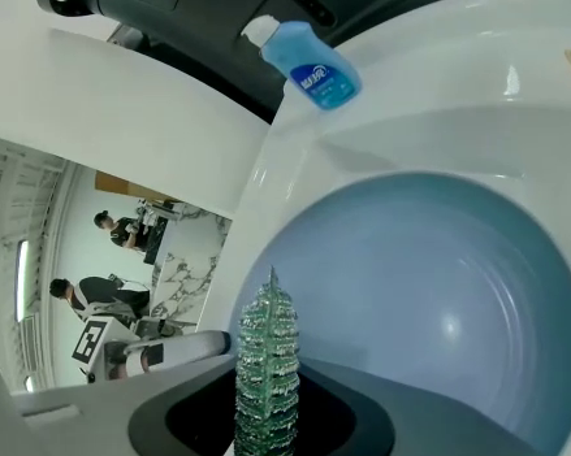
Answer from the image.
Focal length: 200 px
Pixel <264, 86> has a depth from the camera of 0.395 m.
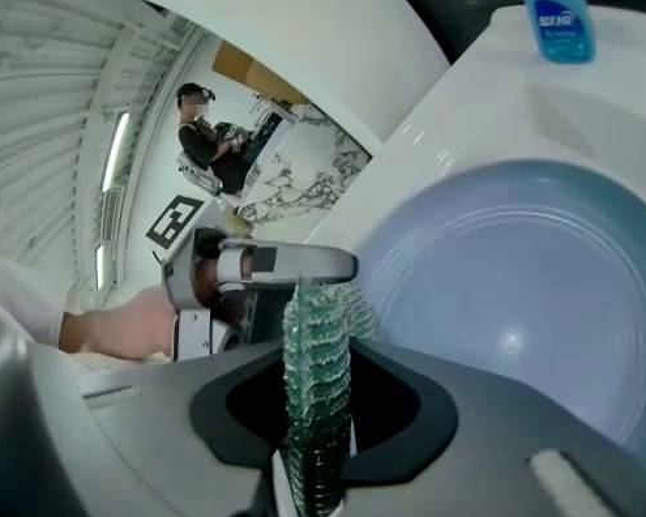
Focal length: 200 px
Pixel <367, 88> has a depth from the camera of 0.272 m.
